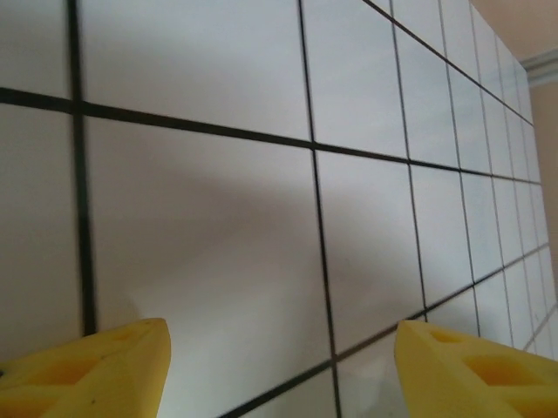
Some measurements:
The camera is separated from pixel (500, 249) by 366 mm.
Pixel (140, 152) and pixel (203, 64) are 43 mm apart.
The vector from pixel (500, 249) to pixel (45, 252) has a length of 409 mm.
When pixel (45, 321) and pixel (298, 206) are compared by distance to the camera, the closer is pixel (45, 321).
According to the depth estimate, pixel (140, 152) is 105 mm from the camera.
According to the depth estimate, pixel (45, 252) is 85 mm from the camera.
